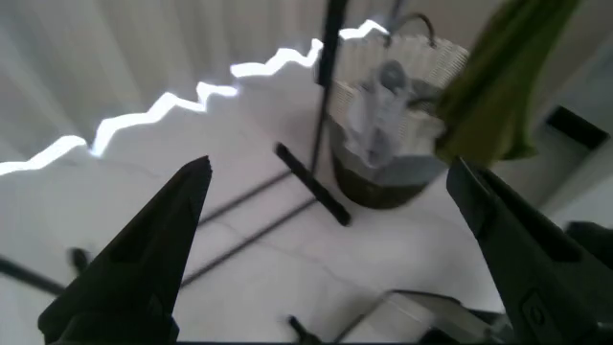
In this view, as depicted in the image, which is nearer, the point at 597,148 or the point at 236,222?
the point at 236,222

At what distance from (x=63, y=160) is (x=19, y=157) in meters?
0.12

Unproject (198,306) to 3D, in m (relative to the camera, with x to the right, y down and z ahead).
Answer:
(-0.304, 0.371, 0.852)

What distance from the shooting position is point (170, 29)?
3.475 ft

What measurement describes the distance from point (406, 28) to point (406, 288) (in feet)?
4.11

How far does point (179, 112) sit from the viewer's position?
1.29 m

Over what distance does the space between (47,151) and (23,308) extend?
0.55m

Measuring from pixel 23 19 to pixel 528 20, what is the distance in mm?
1196

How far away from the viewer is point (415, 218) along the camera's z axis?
1.08 meters

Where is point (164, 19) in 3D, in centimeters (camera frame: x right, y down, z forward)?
(-48.4, -51.5, 102.8)

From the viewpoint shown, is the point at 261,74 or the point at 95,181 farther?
the point at 261,74

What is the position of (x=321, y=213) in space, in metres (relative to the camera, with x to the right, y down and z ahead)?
(0.046, 0.138, 1.057)

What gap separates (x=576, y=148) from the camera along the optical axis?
4.539ft

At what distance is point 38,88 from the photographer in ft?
3.07

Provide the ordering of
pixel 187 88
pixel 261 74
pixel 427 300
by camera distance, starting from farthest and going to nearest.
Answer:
pixel 261 74 > pixel 187 88 > pixel 427 300

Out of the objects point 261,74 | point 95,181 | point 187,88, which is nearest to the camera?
point 95,181

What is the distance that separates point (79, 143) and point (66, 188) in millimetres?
178

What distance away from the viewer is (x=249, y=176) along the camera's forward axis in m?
1.12

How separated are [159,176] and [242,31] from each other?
0.68m

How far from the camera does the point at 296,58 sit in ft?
5.11

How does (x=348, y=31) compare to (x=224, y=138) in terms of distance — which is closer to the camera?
(x=224, y=138)

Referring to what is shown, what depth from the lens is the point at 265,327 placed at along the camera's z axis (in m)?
0.83

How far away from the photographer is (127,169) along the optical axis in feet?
3.63
